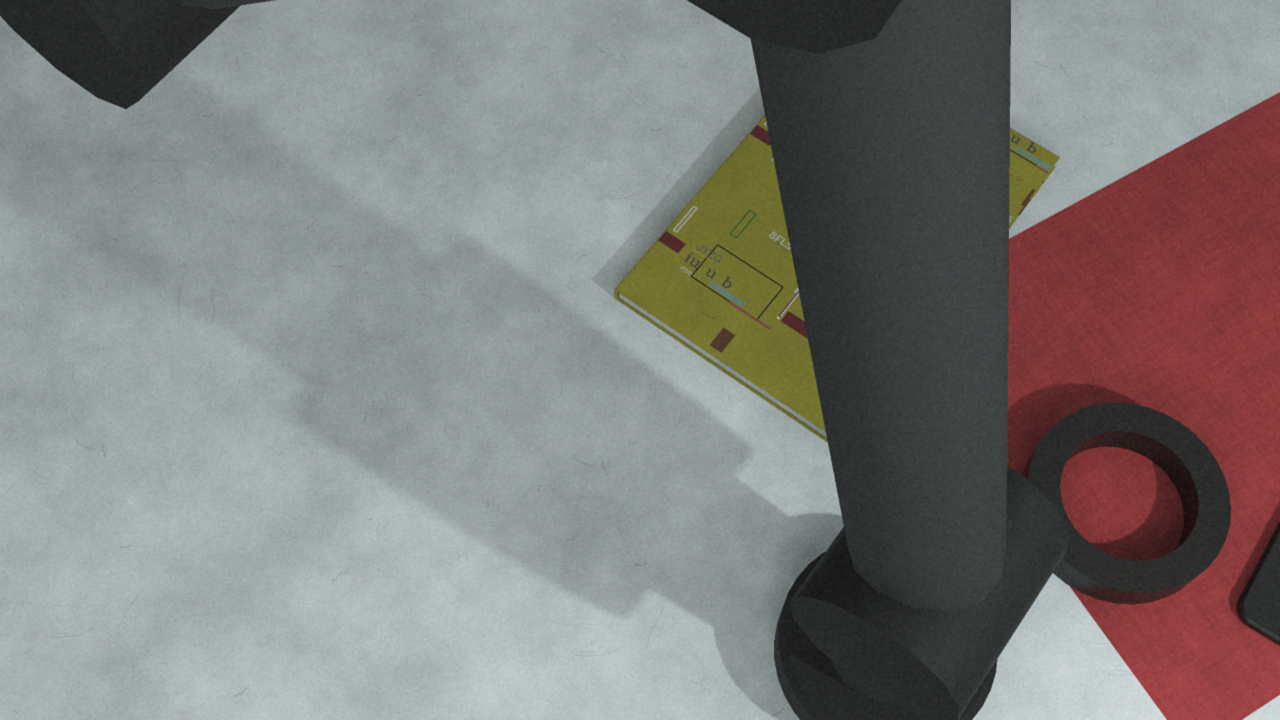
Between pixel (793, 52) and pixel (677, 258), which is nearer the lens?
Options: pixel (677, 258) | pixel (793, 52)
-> pixel (793, 52)
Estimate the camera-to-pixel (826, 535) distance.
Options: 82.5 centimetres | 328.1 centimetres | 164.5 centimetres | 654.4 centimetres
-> 82.5 centimetres
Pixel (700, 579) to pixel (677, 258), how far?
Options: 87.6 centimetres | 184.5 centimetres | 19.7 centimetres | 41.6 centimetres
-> 19.7 centimetres
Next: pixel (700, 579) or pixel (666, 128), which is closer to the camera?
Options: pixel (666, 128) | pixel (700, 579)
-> pixel (700, 579)
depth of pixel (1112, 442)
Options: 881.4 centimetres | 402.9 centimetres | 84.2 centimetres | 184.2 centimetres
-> 84.2 centimetres
